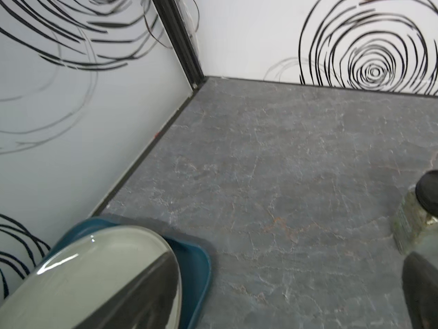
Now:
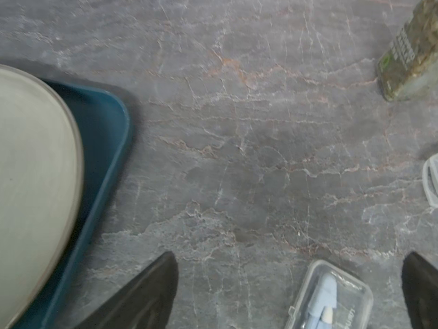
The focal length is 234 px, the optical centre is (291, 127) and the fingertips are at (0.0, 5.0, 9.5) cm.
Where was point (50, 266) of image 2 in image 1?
out of view
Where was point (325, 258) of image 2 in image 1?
out of view
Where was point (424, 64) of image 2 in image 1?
[419, 236]
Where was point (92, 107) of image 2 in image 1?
[187, 256]
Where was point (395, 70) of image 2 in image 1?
[402, 234]
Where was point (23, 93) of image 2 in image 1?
[150, 246]
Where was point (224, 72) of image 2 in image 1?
[275, 228]
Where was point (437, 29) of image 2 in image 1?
[421, 215]
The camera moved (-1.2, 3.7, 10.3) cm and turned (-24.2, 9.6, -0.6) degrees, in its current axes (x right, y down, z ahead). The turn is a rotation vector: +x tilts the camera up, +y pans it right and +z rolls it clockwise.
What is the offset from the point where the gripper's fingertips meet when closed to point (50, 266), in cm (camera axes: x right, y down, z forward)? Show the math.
In image 1: out of view, so can't triangulate
Estimated depth ≈ 14.2 cm
Right of the camera ≈ -14.7 cm
Down from the camera ≈ 7.9 cm
Offset = (right, down, depth) − fingertips = (-14.7, 7.9, 14.2) − (0.0, 5.0, 9.5) = (-14.7, 2.9, 4.7) cm
Is that point where the fingertips would close? no
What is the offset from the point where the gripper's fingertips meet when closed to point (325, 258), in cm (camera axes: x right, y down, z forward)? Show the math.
In image 1: out of view, so can't triangulate
Estimated depth ≈ 17.4 cm
Right of the camera ≈ 2.6 cm
Down from the camera ≈ 9.2 cm
Offset = (right, down, depth) − fingertips = (2.6, 9.2, 17.4) − (0.0, 5.0, 9.5) = (2.6, 4.2, 7.9) cm
Is that point where the fingertips would close? no
